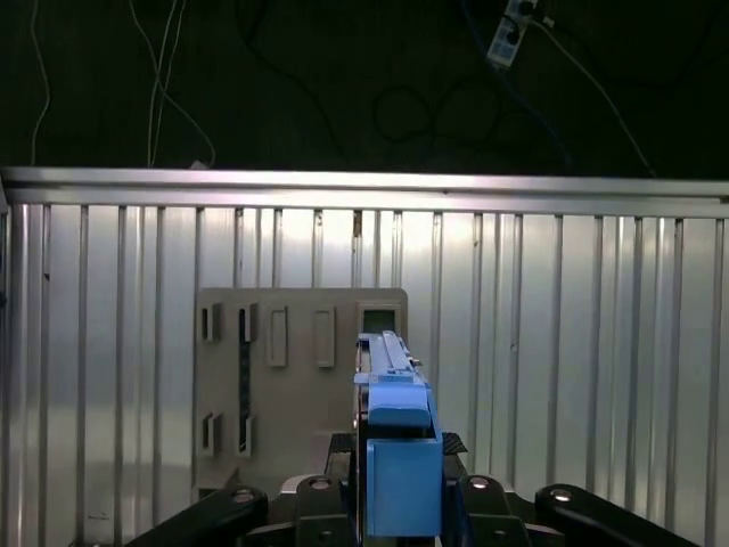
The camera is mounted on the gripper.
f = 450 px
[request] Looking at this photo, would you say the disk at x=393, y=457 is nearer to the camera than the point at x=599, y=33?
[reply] Yes
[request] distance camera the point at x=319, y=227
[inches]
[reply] 17.9 in
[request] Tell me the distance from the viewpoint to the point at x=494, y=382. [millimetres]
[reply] 448 mm
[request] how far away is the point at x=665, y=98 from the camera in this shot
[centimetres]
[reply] 124.9 cm
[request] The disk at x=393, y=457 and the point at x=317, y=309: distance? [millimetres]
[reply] 315 mm
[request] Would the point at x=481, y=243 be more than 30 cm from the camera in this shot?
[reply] Yes
